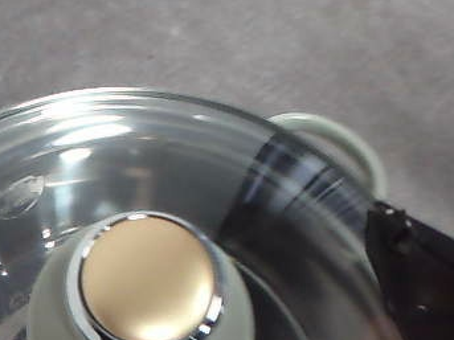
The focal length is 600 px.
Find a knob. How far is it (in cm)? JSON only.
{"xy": [146, 281], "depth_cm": 17.6}
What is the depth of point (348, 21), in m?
0.554
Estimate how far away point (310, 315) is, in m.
0.271
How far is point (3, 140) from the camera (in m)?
0.267
